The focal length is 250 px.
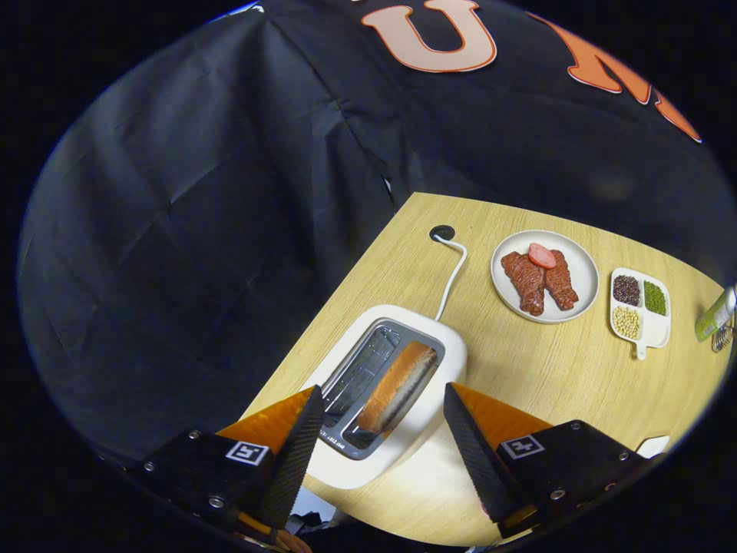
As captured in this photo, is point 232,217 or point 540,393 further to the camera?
point 232,217

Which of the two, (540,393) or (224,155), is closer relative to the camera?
(540,393)

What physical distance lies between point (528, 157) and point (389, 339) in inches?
24.31

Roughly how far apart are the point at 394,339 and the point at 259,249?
0.64m

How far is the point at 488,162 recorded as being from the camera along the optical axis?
1.946 feet

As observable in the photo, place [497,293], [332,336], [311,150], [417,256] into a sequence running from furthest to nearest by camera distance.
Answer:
[311,150] > [417,256] > [332,336] > [497,293]

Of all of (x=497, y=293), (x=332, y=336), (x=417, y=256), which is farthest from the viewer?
(x=417, y=256)

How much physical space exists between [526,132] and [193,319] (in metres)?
1.04

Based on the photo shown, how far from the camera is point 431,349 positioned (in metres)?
0.20

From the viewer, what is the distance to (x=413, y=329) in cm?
22.1

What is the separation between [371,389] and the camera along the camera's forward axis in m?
0.20

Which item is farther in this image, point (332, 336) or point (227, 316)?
point (227, 316)

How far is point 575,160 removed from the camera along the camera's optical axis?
370 millimetres

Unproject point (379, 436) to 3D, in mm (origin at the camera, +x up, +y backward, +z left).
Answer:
(-147, -164, -7)

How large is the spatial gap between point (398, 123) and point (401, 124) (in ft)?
0.04

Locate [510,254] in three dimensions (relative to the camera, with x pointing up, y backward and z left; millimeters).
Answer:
(48, -398, -253)

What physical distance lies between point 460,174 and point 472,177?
0.05m

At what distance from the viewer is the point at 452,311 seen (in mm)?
394

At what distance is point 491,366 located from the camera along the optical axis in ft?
1.01

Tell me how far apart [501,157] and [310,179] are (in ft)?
1.94

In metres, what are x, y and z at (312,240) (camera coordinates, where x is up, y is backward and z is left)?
(0.147, -0.876, 0.201)

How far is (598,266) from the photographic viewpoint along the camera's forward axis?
32.6cm

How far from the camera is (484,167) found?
2.024 feet
